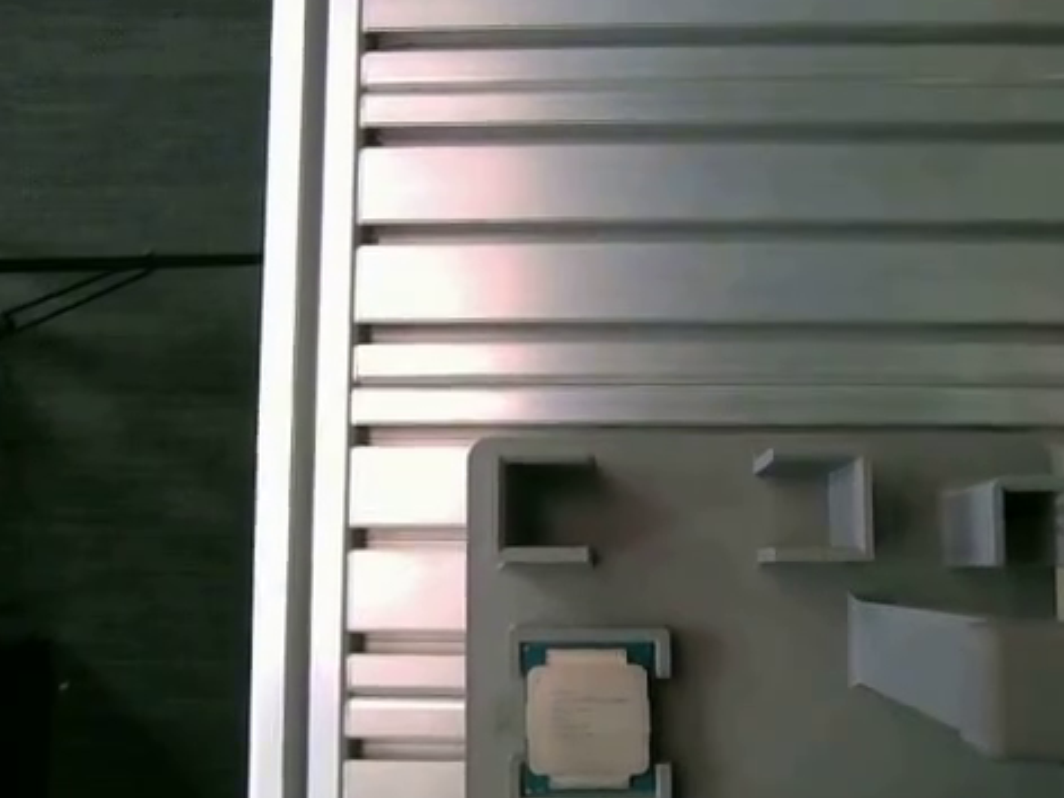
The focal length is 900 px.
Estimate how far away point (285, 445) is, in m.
0.347
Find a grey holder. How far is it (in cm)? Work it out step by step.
Pixel: (1017, 686)
Endpoints: (973, 746), (988, 618)
Size in pixels = √((988 − 973)² + (746 − 618)²) = 129 px
Actual size ≈ 2.8 cm
Depth = focal length × actual size ÷ size in pixels = 900 × 2.8 ÷ 129 = 19.5 cm
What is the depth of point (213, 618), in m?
1.190
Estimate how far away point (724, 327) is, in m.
0.346
